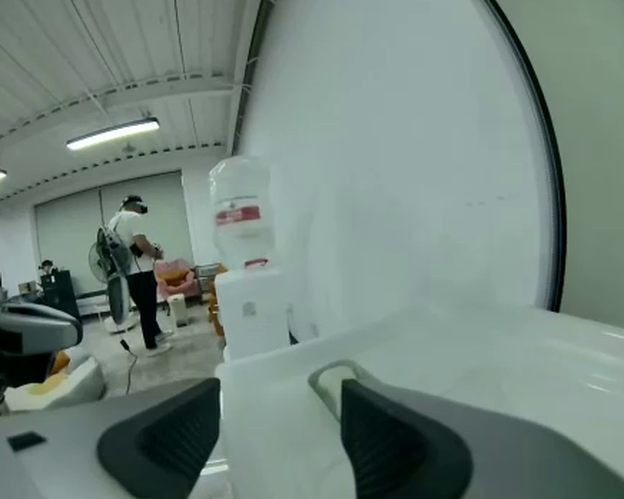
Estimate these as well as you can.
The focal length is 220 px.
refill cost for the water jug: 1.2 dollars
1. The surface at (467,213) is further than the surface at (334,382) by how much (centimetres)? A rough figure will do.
18 cm.
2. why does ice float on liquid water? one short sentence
ice is less dense than liquid water, so it floats.
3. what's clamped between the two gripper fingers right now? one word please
nothing
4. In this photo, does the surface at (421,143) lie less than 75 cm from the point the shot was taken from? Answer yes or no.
Yes.
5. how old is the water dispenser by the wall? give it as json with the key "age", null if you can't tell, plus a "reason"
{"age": null, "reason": "can't tell its age from a photo"}
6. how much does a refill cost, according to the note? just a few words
1.2 dollars
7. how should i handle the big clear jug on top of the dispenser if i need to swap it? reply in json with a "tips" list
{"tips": ["treat it as heavy if it's full", "use both hands and bend your knees", "keep it steady so it doesn't spill"]}
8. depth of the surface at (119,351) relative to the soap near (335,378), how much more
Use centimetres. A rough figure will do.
138 cm.
